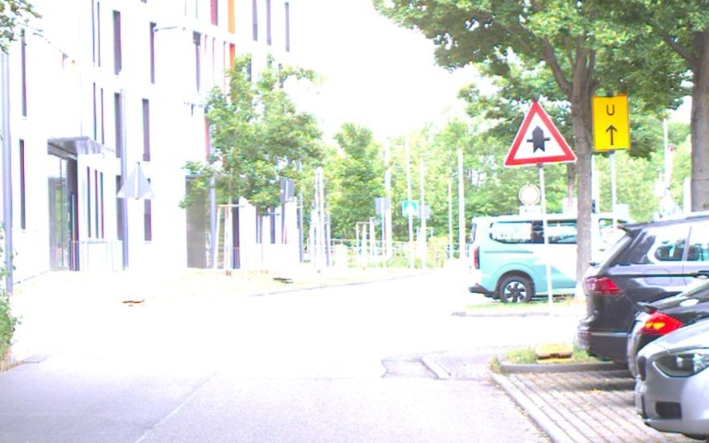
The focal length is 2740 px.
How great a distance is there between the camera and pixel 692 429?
17.9 meters

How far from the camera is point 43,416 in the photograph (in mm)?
22719

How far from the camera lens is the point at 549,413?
23.6 metres

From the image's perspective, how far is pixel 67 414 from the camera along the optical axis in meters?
22.7

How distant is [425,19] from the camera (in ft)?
168

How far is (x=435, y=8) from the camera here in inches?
2013

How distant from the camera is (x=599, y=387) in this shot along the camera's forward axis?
26.2m
